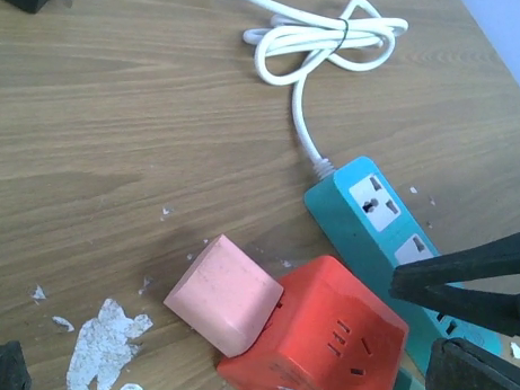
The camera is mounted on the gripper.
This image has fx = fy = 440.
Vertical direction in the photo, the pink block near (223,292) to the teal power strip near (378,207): up.
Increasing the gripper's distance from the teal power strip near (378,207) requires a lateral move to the left.
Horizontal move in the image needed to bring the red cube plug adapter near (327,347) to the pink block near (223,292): left.
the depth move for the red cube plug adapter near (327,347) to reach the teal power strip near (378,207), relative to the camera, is farther
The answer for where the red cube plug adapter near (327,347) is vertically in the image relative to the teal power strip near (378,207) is down.
